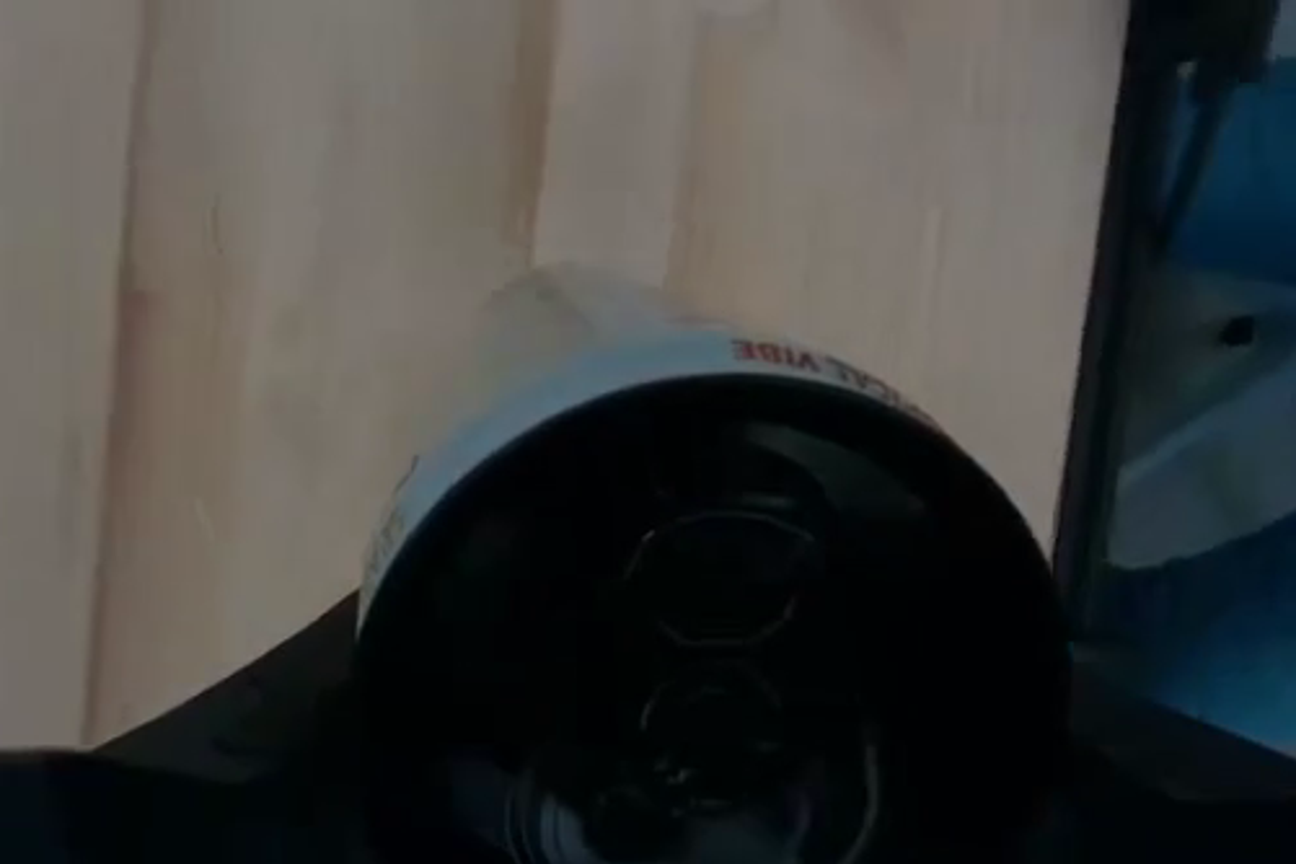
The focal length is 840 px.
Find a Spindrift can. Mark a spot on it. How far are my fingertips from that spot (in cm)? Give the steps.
Where the fingertips would meet: pixel (659, 620), depth ~ 11.0 cm
Spindrift can: pixel (712, 660), depth ~ 6.8 cm
Ahead = object depth - fingertip depth = 6.8 - 11.0 = -4.2 cm
Right of the fingertips ~ 0.1 cm
Down from the fingertips ~ -0.4 cm
Total distance = sqrt(ahead**2 + right**2 + down**2) = sqrt((-4.2)**2 + 0.1**2 + (-0.4)**2) = 4.2 cm
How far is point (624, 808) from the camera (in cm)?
6.8
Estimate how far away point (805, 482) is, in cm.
6.7
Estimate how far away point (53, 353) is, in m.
0.285
